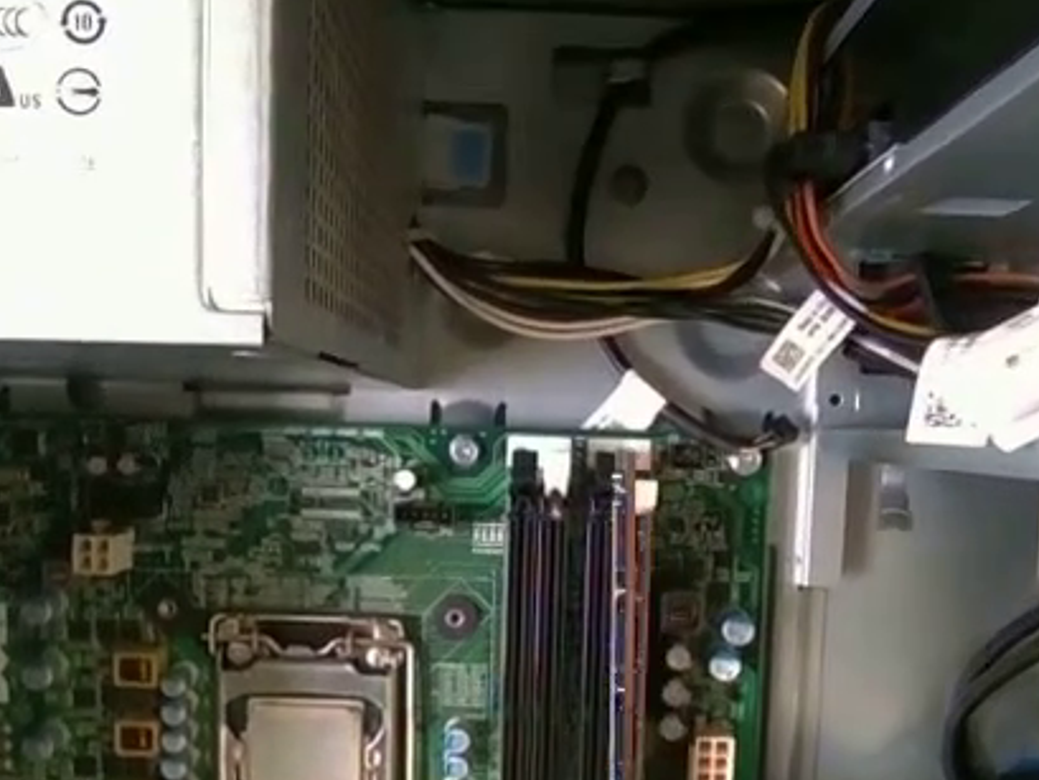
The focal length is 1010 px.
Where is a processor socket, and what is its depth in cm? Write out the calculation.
Pixel: (316, 689)
Endpoints: (219, 749), (412, 740)
Span in pixels = sqrt((412 - 219)^2 + (749 - 740)^2) = 193 px
True span ≈ 5.0 cm
Distance from the camera = focal length * true span / span in pixels = 1010 * 5.0 / 193 = 26.2 cm
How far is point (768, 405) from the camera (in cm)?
26.8
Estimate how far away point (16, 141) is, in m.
0.11
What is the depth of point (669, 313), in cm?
25.5
